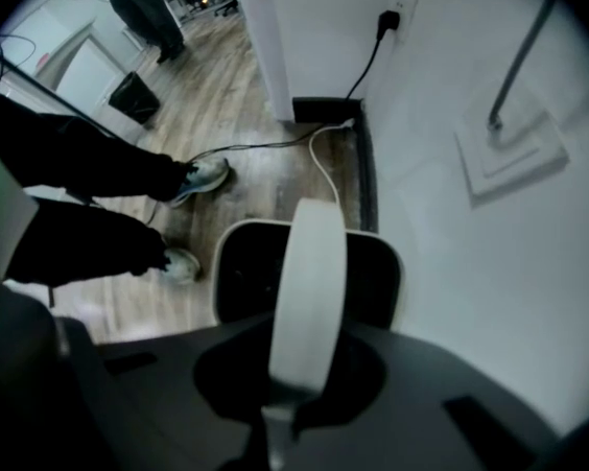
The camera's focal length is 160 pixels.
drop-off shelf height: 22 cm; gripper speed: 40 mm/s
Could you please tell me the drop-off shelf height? The drop-off shelf height is 22 cm.
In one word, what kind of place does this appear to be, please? Indoors
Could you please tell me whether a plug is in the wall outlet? Yes, a black plug is in the outlet on the wall.
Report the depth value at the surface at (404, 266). 0.208 m.
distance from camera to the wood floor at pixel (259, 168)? 0.458 m.
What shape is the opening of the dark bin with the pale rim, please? It is roughly rectangular with rounded corners.
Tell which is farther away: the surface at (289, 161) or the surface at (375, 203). The surface at (289, 161).
